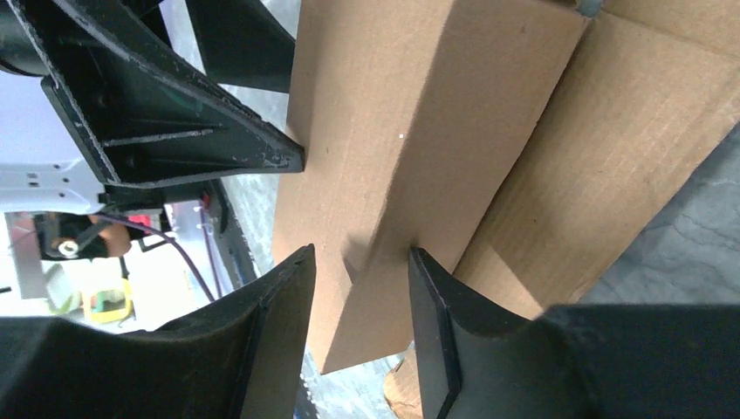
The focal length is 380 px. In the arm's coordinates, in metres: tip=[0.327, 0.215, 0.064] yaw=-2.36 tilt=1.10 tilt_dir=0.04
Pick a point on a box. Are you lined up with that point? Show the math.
Box: pixel (425, 76)
Where the gripper would land if lowered straight down: (362, 255)
Gap right in the image ≈ 0.038 m
Gap up in the image ≈ 0.064 m
Image right, in the arm's axes = (cos(yaw), sin(yaw)) = (cos(-2.36), sin(-2.36)) = (-0.710, -0.704)
Image up, in the arm's axes = (-sin(yaw), cos(yaw)) = (0.704, -0.710)
Move = gap right × image right + gap up × image up = 0.038 × (-0.710, -0.704) + 0.064 × (0.704, -0.710) = (0.018, -0.072) m
Goal = tip + move = (0.327, 0.215) + (0.018, -0.072) = (0.345, 0.143) m
Distance to move = √(0.018² + (-0.072)²) = 0.074 m
Lined up (within 0.02 m)? 0.074 ≥ 0.02, so no
